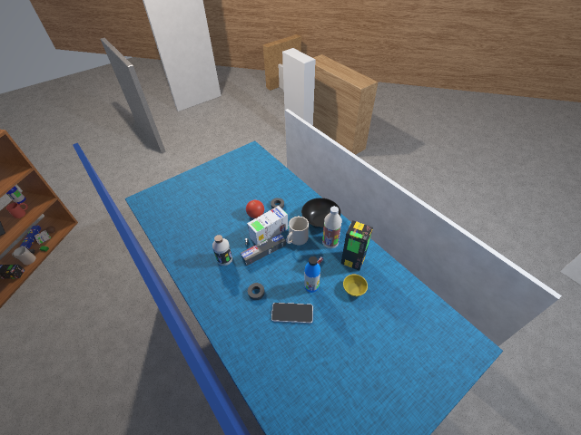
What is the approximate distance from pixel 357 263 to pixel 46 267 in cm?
222.3

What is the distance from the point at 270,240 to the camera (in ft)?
4.355

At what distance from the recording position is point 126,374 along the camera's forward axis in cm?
179.8

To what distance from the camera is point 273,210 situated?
1.359 meters

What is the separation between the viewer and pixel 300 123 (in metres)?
1.808

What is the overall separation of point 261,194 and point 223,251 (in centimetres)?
42.4

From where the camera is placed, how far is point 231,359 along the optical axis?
3.469ft

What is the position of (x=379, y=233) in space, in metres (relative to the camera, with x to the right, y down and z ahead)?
(0.464, 0.083, 1.688)

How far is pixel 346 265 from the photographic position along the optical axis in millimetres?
1281

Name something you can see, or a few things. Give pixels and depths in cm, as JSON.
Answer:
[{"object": "box", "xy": [356, 245], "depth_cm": 116.6}, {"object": "phone", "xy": [292, 313], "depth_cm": 115.0}, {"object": "bottle", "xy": [312, 275], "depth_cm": 111.9}]

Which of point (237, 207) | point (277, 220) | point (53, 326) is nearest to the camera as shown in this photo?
point (277, 220)

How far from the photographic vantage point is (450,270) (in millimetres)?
1401

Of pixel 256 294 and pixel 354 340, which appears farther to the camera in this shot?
pixel 256 294

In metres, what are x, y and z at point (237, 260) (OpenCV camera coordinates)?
(-0.214, 0.174, 1.311)

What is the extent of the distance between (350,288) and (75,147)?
47.21 inches

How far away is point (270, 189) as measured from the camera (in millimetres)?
1580

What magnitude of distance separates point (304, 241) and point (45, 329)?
5.803 feet

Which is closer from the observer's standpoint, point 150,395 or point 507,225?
point 150,395
